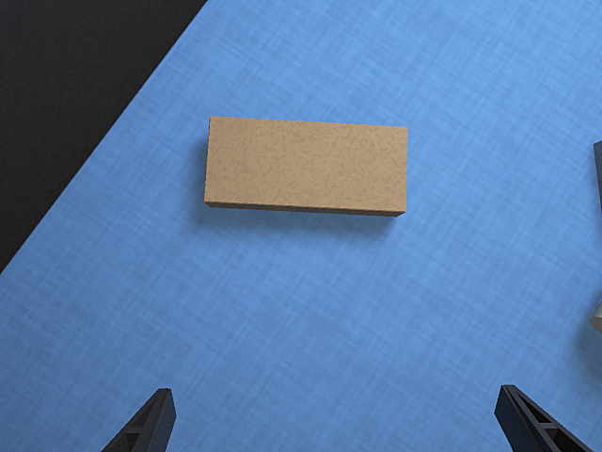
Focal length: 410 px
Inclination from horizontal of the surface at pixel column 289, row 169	0 deg
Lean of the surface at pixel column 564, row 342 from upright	90 deg
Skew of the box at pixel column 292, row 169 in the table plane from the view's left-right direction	3 deg
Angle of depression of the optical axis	84 deg
